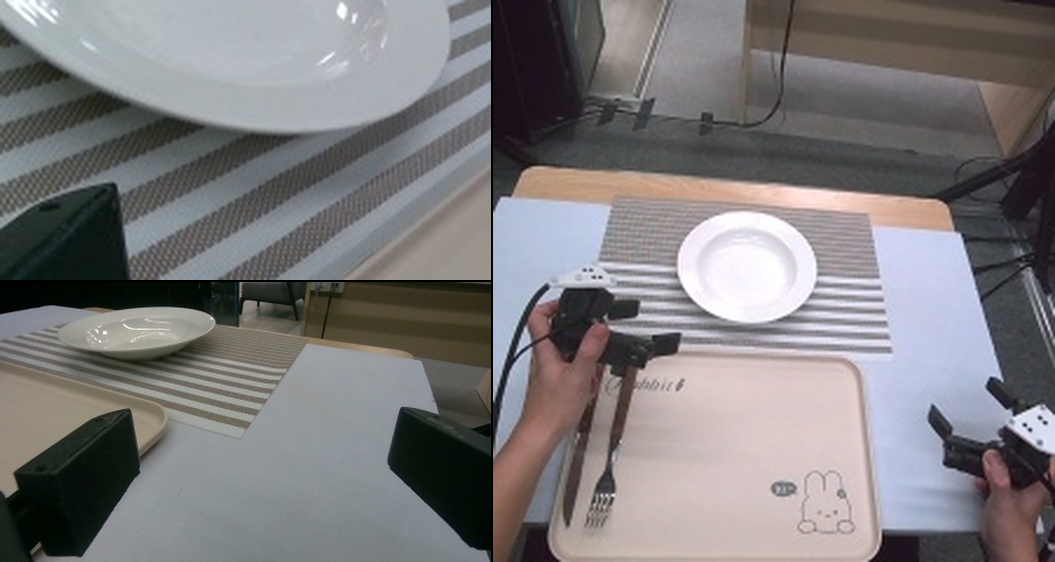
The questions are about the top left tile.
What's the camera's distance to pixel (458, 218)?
The estimated depth of pixel (458, 218) from the camera is 23.3 centimeters.
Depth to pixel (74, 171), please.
Pixel (74, 171) is at a depth of 21.2 centimeters.
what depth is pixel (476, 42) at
From where the picture was taken, pixel (476, 42) is about 33.3 centimeters away.
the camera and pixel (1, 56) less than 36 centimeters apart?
yep
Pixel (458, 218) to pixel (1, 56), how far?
The actual distance between pixel (458, 218) and pixel (1, 56) is close to 19.4 centimeters.
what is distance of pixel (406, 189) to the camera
Looking through the camera, pixel (406, 189) is about 24.2 centimeters away.
